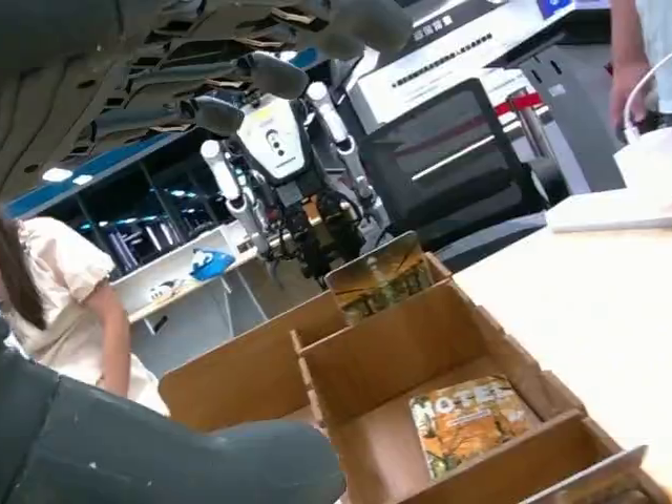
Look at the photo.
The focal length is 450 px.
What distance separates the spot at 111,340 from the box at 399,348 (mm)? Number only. 982
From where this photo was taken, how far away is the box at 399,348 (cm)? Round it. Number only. 27
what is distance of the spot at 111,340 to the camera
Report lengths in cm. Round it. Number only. 105
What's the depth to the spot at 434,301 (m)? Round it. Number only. 0.27
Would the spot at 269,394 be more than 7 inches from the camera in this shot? Yes.
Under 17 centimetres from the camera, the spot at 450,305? No.
